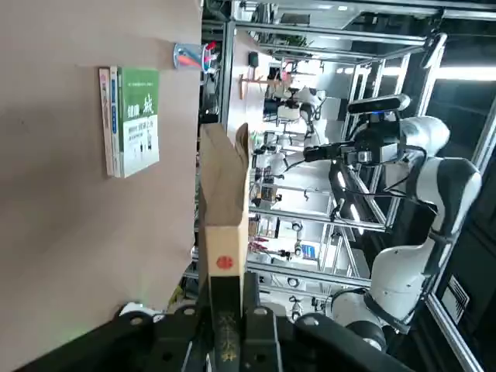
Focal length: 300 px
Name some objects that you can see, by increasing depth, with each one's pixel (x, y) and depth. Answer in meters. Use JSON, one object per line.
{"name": "white book", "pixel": [104, 74], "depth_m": 0.604}
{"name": "white book", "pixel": [114, 80], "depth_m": 0.608}
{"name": "green book", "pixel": [138, 88], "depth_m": 0.675}

